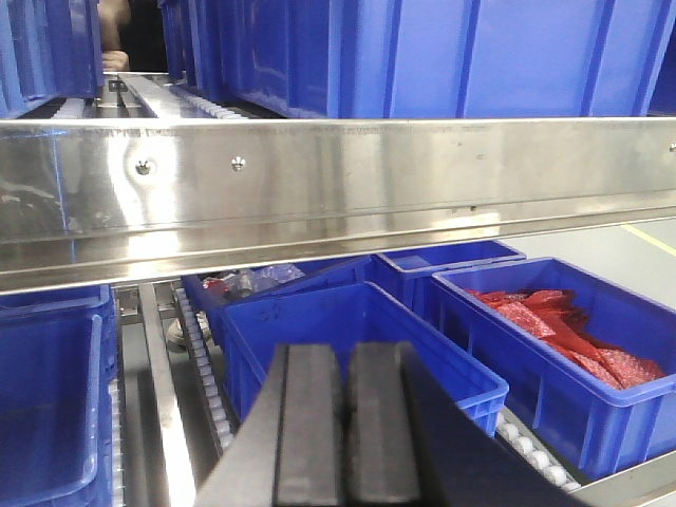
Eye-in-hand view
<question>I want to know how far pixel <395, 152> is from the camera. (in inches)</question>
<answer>About 14.7in from the camera.</answer>
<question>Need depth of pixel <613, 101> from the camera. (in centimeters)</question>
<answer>Somewhere near 47.1cm.</answer>
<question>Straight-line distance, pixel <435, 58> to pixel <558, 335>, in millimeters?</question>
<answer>roughly 784mm</answer>
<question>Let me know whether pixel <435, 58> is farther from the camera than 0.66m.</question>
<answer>No</answer>
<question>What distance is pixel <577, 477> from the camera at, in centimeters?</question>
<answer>About 80.9cm.</answer>
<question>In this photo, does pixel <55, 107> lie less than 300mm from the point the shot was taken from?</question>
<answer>No</answer>
